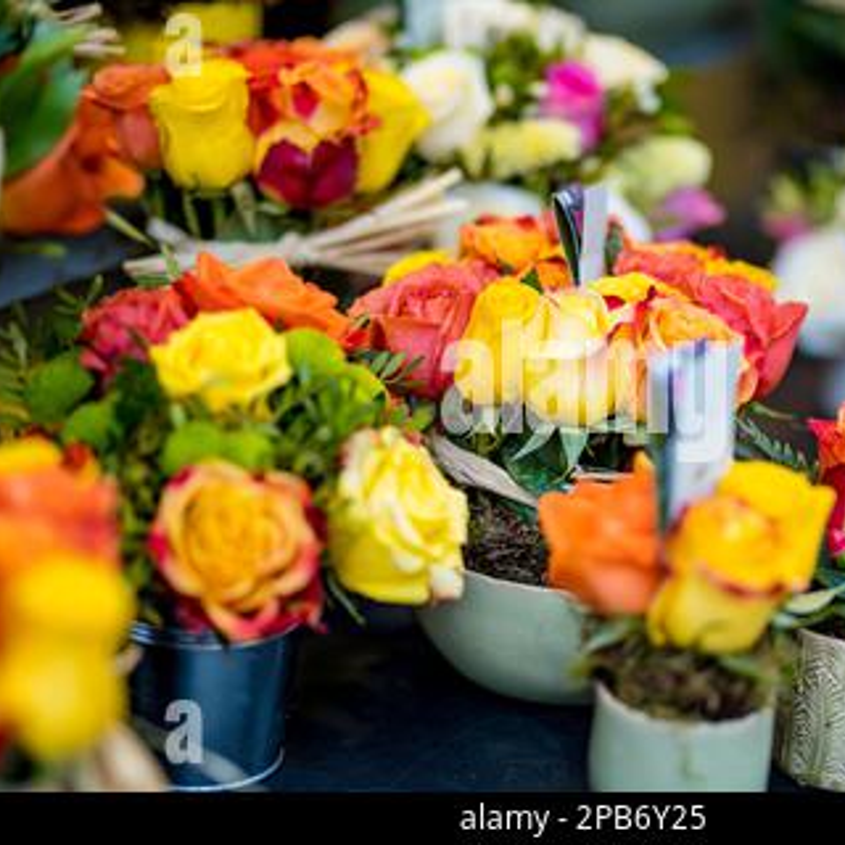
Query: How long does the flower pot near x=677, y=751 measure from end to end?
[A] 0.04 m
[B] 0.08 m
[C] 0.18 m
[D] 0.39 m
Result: B
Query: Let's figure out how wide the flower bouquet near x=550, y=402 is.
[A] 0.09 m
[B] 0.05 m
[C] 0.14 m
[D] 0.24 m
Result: D
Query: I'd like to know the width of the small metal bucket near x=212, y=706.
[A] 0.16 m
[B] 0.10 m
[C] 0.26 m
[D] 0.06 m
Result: B
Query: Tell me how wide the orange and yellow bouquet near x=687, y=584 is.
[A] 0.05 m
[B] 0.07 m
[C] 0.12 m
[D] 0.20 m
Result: C
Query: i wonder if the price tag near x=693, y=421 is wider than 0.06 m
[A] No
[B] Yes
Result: A
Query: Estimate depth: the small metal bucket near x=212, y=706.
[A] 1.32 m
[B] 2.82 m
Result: A
